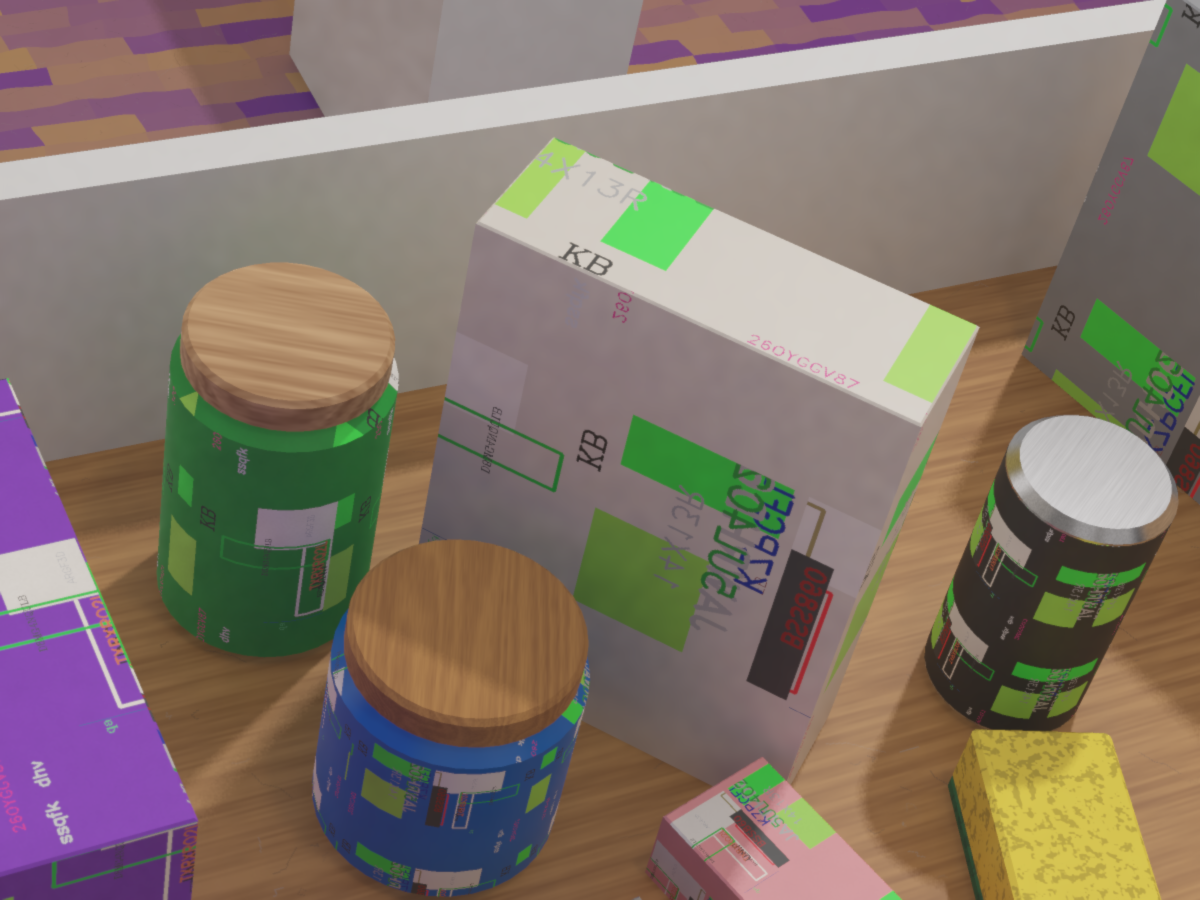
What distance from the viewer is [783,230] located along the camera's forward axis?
1054 millimetres

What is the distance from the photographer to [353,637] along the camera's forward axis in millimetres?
792

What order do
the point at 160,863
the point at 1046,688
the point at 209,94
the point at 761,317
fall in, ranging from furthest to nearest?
the point at 209,94, the point at 1046,688, the point at 761,317, the point at 160,863

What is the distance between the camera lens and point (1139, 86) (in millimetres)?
997

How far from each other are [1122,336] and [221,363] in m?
0.434

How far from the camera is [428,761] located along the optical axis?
2.577 feet

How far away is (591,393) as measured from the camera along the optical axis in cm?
80.5

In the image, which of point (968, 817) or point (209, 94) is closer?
point (968, 817)

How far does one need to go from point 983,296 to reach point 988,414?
0.082 meters

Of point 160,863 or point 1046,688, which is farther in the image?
point 1046,688

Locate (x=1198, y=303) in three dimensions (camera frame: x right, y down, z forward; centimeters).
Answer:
(25.6, -6.3, 101.6)

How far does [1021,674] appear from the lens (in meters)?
0.914

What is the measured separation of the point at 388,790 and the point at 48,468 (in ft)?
0.788

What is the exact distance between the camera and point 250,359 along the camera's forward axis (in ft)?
2.697

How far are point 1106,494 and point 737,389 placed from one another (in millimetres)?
176

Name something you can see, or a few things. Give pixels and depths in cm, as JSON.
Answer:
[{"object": "box", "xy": [688, 449], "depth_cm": 80.0}, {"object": "jar", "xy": [450, 717], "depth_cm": 77.6}]

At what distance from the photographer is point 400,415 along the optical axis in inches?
39.83

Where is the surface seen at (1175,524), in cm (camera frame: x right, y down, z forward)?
(25.4, 3.3, 104.8)
